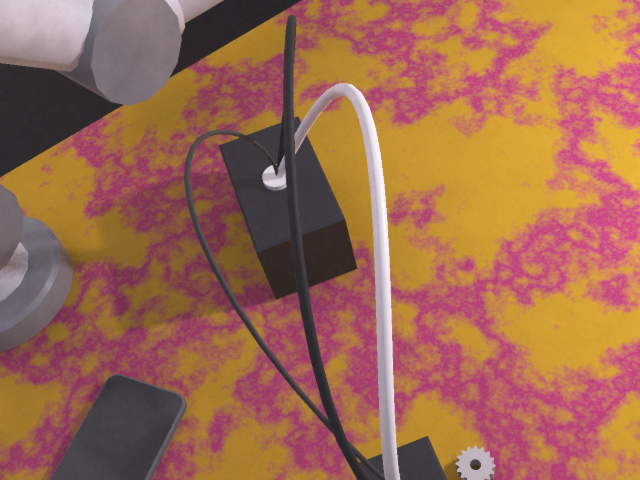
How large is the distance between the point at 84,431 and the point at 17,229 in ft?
0.576

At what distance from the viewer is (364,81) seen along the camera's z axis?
32.58 inches

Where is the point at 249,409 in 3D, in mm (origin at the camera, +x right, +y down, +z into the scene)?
(-57, 137, 636)

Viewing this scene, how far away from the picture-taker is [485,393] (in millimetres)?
609

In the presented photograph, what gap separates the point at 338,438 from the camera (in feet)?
1.196

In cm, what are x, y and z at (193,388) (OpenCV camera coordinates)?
(-10.6, 12.4, 65.5)

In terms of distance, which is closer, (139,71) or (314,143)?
(139,71)

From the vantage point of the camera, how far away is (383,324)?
1.323 ft

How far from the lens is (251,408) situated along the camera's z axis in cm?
63.6

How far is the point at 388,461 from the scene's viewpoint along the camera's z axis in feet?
1.344

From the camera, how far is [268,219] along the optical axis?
0.643m

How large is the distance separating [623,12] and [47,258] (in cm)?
62.9

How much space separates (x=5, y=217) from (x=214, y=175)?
217mm

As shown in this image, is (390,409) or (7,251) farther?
(7,251)

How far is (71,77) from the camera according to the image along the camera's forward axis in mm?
735

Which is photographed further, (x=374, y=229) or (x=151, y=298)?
(x=151, y=298)

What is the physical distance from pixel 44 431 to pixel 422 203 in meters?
0.384
